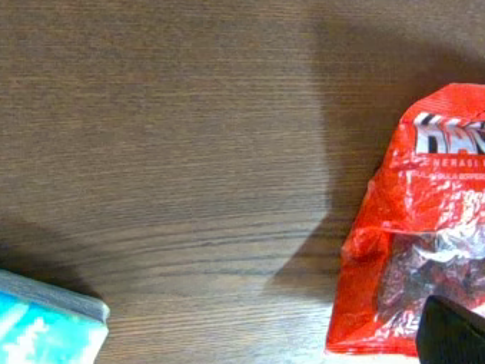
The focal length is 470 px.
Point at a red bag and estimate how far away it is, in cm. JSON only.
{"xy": [441, 231], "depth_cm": 23.3}
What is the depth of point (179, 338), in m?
0.255
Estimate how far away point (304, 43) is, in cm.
23.3
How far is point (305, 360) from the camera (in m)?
0.274
